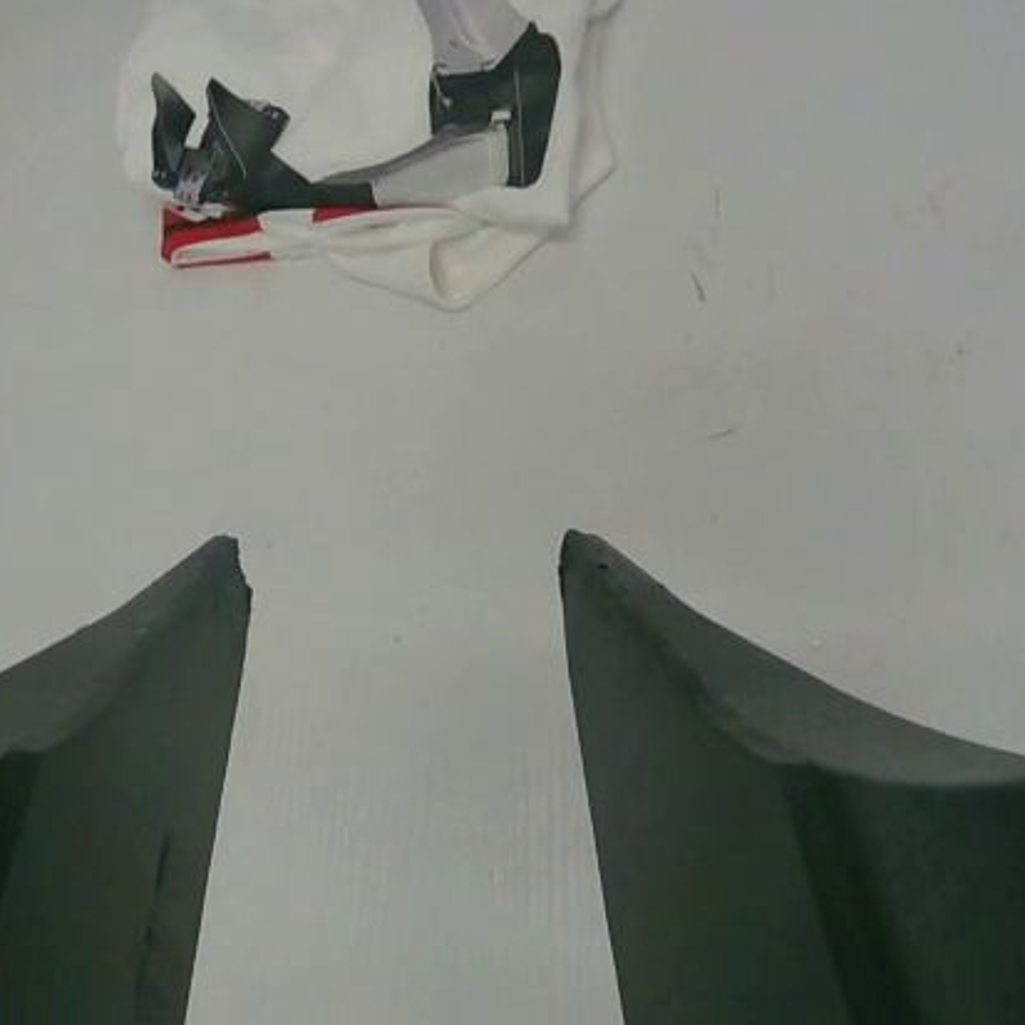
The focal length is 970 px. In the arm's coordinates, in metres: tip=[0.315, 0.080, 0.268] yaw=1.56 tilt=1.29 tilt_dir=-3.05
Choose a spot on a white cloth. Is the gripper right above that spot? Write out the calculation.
White cloth: at (274, 6)
Spot straight below the gripper: (621, 729)
Gap right in the image ≈ -0.141 m
Gap up in the image ≈ 0.359 m
Image right, in the arm's axes = (cos(yaw), sin(yaw)) = (cos(1.56), sin(1.56)) = (0.011, 1.000)
Image up, in the arm's axes = (-sin(yaw), cos(yaw)) = (-1.000, 0.011)
Move = gap right × image right + gap up × image up = -0.141 × (0.011, 1.000) + 0.359 × (-1.000, 0.011) = (-0.361, -0.137) m
Goal = tip + move = (0.315, 0.080) + (-0.361, -0.137) = (-0.046, -0.057) m
Length of the move = √((-0.361)² + (-0.137)²) = 0.386 m
Lined up (within 0.02 m)? 0.386 ≥ 0.02, so no
